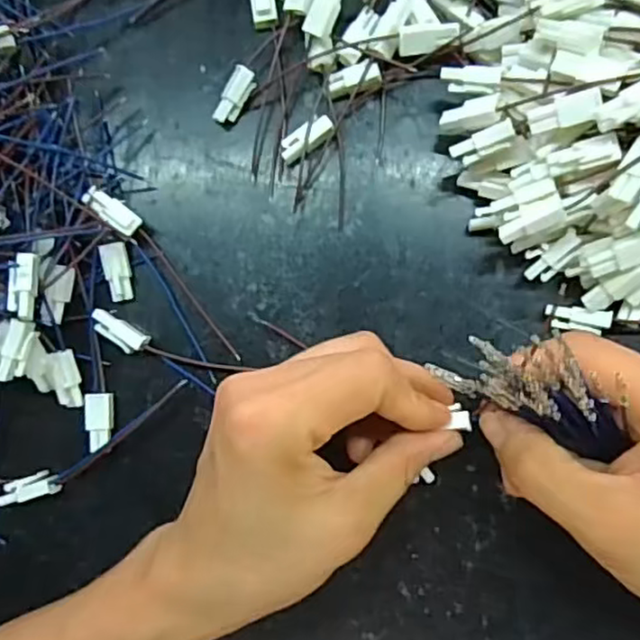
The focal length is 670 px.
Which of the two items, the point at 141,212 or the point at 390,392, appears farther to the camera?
the point at 141,212

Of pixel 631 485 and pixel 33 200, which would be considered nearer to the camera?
pixel 631 485

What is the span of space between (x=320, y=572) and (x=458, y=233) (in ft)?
0.486

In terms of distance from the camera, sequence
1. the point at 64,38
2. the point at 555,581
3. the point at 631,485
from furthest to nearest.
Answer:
the point at 64,38
the point at 555,581
the point at 631,485

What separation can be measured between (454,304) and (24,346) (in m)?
0.176

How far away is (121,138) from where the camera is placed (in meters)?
0.302

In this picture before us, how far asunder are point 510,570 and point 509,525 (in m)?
0.018

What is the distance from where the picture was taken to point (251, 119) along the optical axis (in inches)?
11.71

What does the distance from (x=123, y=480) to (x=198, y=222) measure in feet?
0.385

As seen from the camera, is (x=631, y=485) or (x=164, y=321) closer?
(x=631, y=485)

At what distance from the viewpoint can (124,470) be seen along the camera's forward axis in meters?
0.292

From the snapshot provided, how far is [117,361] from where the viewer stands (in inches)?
11.52

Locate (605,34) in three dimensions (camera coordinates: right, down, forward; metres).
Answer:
(0.102, -0.102, 0.242)

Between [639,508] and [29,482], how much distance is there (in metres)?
0.238

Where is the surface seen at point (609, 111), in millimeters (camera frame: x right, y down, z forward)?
(99, -71, 230)

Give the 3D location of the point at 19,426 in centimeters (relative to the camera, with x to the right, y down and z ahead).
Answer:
(-12.8, 4.6, 28.8)

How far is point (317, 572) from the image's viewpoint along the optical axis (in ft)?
0.734

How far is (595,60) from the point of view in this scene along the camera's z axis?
0.239 m

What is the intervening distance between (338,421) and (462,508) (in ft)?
0.321

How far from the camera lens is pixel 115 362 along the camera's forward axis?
0.292 metres

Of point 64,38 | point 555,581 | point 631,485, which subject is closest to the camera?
point 631,485

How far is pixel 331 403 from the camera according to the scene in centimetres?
21.1

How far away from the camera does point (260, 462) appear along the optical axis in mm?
204
